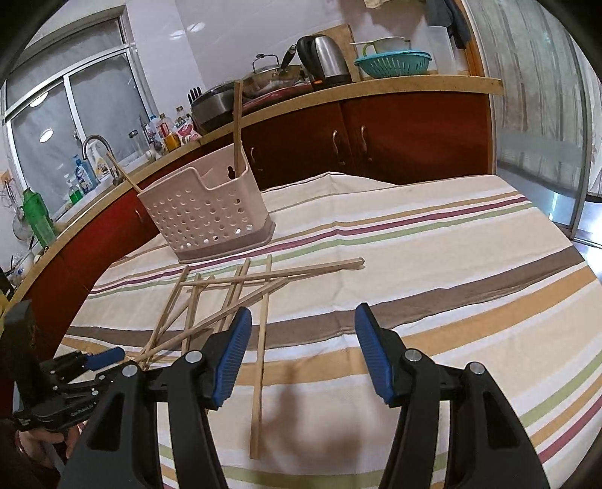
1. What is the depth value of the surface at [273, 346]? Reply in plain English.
The camera is 7.6 inches from the surface at [273, 346].
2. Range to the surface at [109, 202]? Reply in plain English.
About 24.6 inches from the camera.
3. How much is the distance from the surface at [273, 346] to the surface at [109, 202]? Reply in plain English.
Best guess: 34.2 inches.
